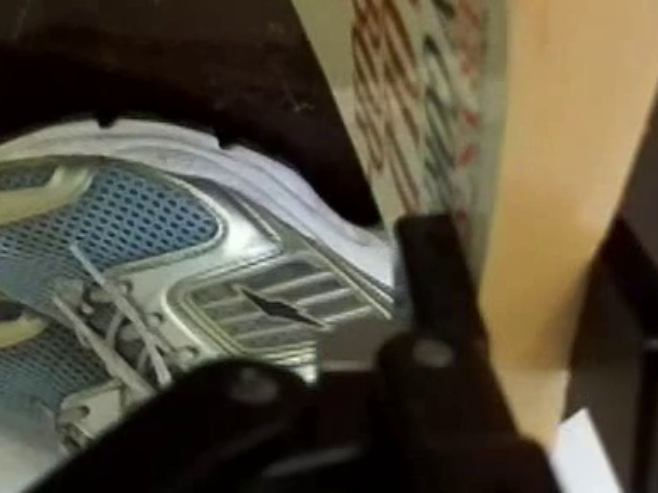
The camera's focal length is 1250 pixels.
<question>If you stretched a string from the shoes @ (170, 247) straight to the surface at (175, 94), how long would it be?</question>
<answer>It comes to 62 millimetres.</answer>
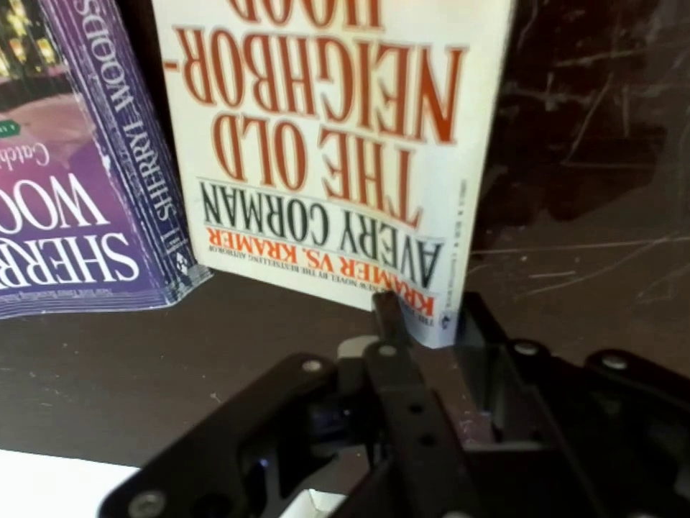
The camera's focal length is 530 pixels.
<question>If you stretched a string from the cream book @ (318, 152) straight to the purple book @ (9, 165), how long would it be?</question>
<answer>It comes to 114 millimetres.</answer>
